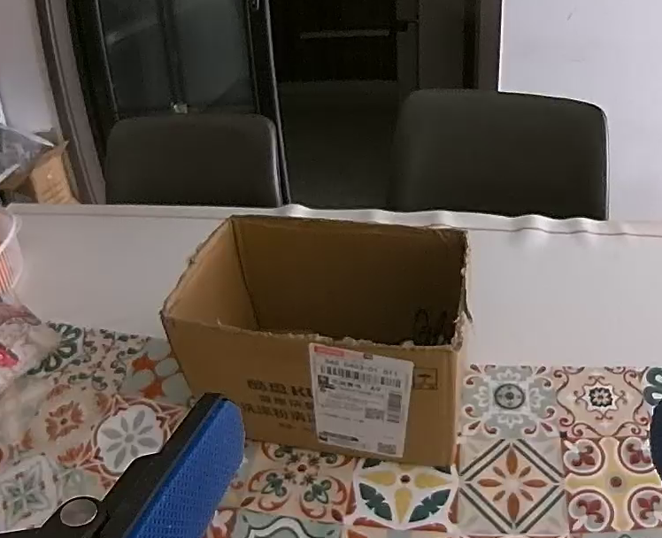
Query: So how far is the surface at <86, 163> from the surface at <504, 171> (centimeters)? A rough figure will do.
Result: 171 centimeters
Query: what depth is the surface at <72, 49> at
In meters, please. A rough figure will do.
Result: 1.77 meters
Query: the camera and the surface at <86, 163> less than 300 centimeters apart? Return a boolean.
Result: true
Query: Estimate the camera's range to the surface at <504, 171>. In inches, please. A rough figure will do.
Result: 35 inches
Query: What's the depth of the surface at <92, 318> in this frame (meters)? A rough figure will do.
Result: 0.68 meters
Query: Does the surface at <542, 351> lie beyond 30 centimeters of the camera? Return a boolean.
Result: true
